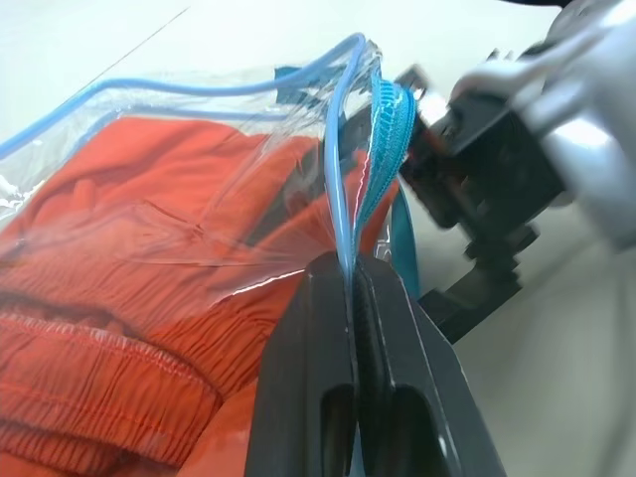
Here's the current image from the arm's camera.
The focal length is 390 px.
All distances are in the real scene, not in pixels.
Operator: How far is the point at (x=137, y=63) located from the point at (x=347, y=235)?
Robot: about 307 millimeters
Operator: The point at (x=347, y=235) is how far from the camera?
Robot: about 90 millimeters
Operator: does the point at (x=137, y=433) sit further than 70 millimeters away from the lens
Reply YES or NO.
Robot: YES
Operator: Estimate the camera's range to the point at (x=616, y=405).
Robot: about 154 millimeters
